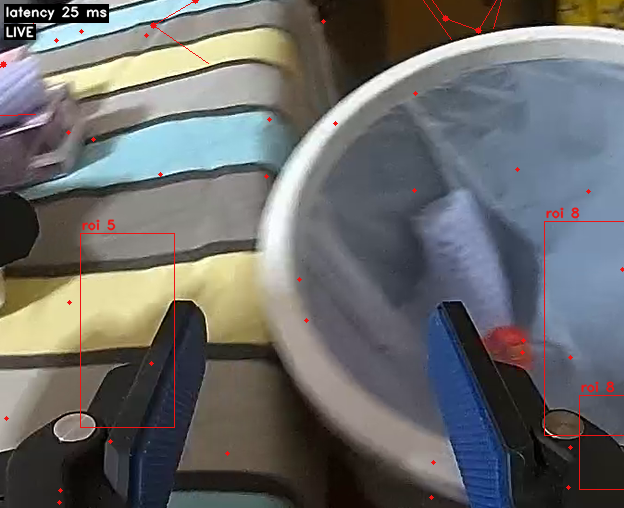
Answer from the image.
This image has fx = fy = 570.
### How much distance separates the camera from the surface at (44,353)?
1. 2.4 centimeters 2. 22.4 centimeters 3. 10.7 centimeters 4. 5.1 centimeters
2

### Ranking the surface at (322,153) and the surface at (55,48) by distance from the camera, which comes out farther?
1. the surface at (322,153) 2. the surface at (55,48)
2

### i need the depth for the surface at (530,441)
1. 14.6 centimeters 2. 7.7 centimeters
2

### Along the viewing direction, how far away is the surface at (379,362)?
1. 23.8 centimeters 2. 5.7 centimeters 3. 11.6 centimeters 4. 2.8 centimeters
1

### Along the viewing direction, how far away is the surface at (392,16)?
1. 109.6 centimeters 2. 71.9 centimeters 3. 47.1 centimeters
2

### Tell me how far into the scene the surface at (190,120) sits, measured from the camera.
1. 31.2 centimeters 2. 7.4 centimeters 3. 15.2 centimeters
1

